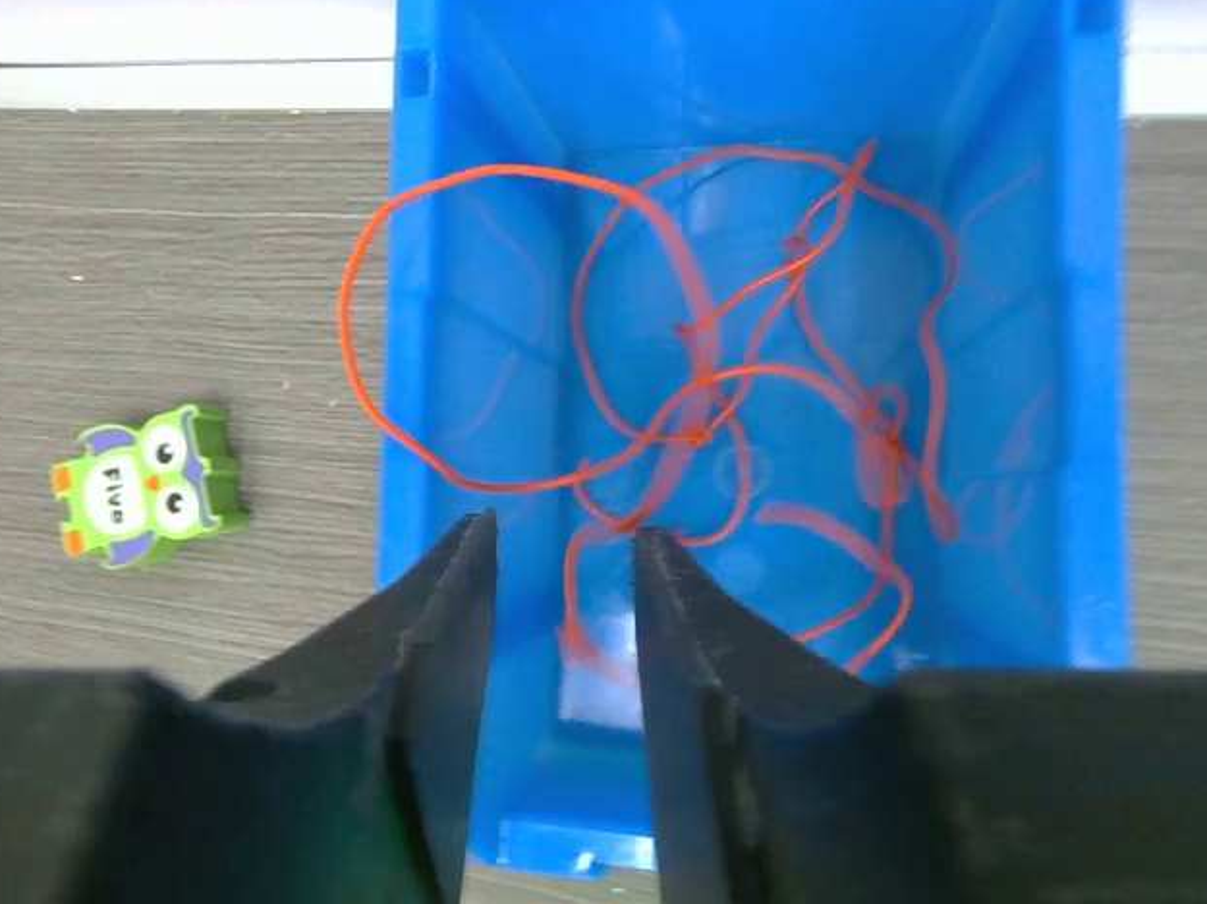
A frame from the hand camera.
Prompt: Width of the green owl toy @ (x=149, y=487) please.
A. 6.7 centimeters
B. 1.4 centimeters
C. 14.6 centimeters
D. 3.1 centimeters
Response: A.

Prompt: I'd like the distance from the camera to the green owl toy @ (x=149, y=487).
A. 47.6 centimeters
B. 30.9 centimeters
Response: B.

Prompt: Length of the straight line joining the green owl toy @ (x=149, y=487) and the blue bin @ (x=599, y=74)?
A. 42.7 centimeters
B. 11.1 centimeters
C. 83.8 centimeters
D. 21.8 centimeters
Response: D.

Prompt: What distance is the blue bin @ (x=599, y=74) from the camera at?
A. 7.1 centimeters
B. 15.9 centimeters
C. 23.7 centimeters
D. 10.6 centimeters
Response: C.

